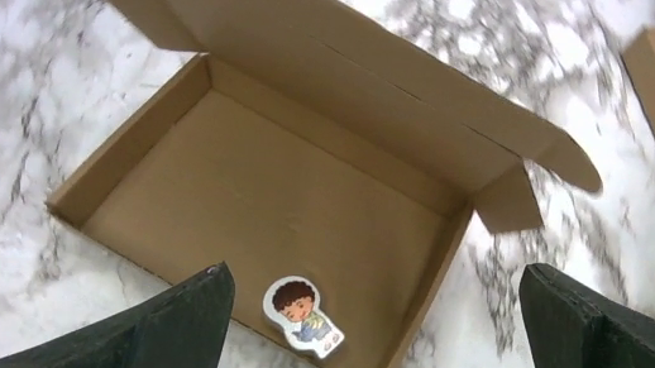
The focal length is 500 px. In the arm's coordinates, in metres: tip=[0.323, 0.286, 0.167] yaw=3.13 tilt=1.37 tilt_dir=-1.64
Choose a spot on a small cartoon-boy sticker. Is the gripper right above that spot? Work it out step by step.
Small cartoon-boy sticker: pixel (301, 316)
Where the gripper would land: (313, 366)
Offset right in the picture ≈ -0.009 m
Offset up in the picture ≈ 0.024 m
Picture right, in the arm's axes = (cos(yaw), sin(yaw)) = (cos(3.13), sin(3.13)) = (-1.000, 0.012)
Picture up, in the arm's axes = (-sin(yaw), cos(yaw)) = (-0.012, -1.000)
Move = offset right × picture right + offset up × picture up = -0.009 × (-1.000, 0.012) + 0.024 × (-0.012, -1.000) = (0.009, -0.024) m
New position = tip + move = (0.323, 0.286) + (0.009, -0.024) = (0.332, 0.262) m
Distance to move = √(0.009² + (-0.024)²) = 0.026 m
Lined up (within 0.02 m)? 0.026 ≥ 0.02, so no
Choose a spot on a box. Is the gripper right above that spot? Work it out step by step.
Box: pixel (244, 191)
Where the gripper would land: (313, 366)
Offset right in the picture ≈ -0.049 m
Offset up in the picture ≈ 0.106 m
Picture right, in the arm's axes = (cos(yaw), sin(yaw)) = (cos(3.13), sin(3.13)) = (-1.000, 0.012)
Picture up, in the arm's axes = (-sin(yaw), cos(yaw)) = (-0.012, -1.000)
Move = offset right × picture right + offset up × picture up = -0.049 × (-1.000, 0.012) + 0.106 × (-0.012, -1.000) = (0.048, -0.107) m
New position = tip + move = (0.323, 0.286) + (0.048, -0.107) = (0.371, 0.179) m
Distance to move = √(0.048² + (-0.107)²) = 0.117 m
Lined up (within 0.02 m)? 0.117 ≥ 0.02, so no
